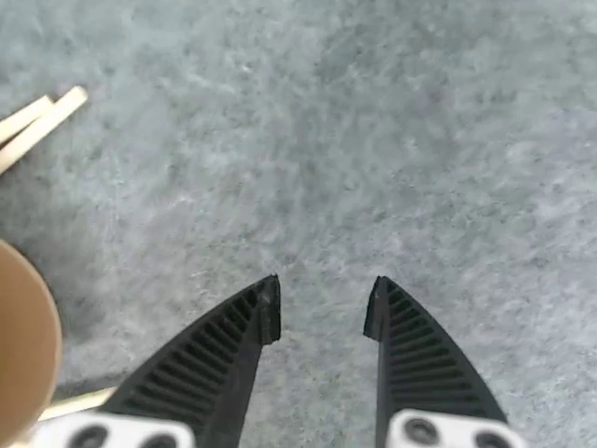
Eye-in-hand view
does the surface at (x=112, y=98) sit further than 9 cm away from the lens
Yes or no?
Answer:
yes
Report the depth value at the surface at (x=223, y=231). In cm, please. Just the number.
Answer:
15.6
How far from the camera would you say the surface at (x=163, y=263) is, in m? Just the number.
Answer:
0.160
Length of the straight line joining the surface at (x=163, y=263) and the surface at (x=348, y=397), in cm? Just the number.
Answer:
9.1
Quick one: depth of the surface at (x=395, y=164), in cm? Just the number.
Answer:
14.8
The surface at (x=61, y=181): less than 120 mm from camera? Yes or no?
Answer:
no
